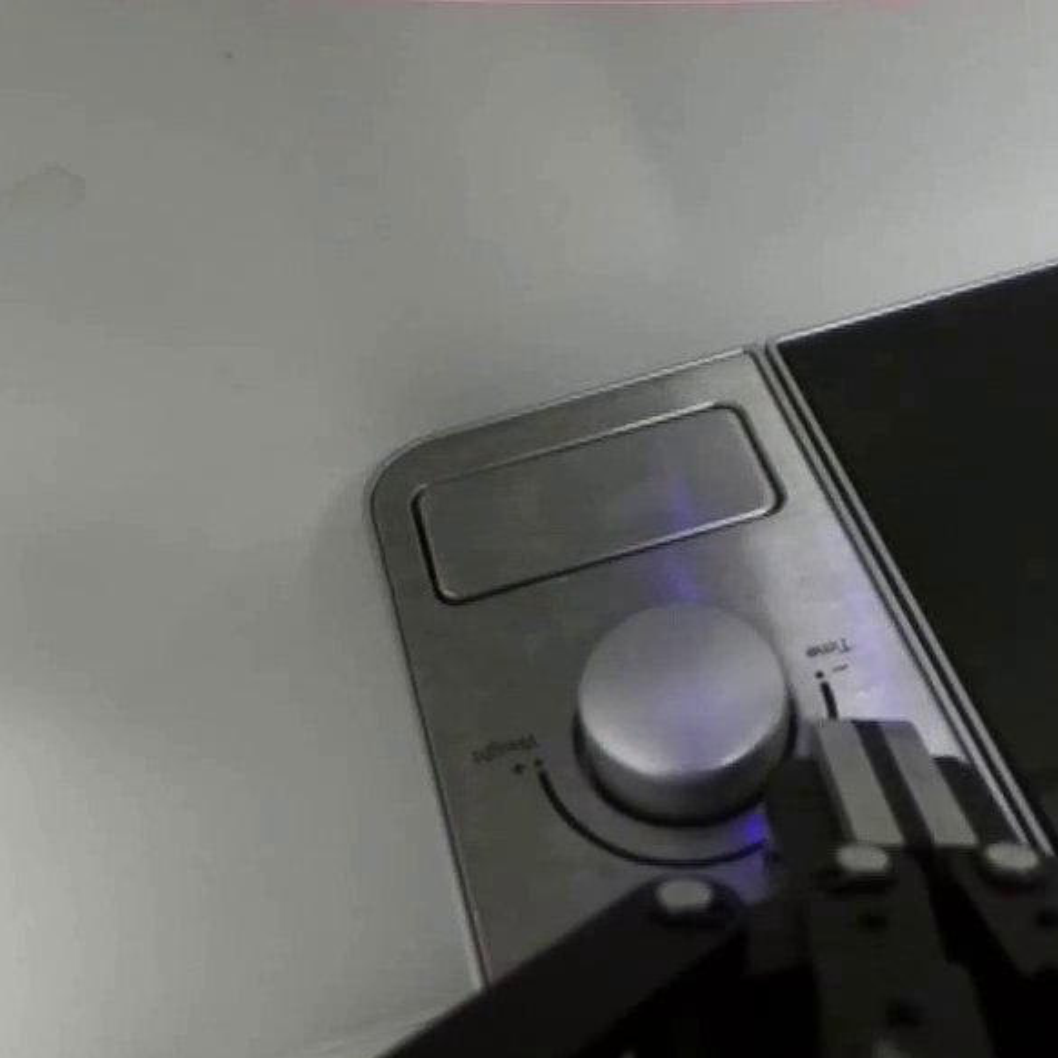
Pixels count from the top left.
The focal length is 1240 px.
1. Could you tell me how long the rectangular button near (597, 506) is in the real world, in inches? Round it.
2 inches.
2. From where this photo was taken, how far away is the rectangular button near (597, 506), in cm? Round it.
21 centimeters.
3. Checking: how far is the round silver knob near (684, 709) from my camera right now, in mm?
174 millimeters.
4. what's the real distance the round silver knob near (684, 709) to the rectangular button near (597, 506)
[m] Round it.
0.05 meters.
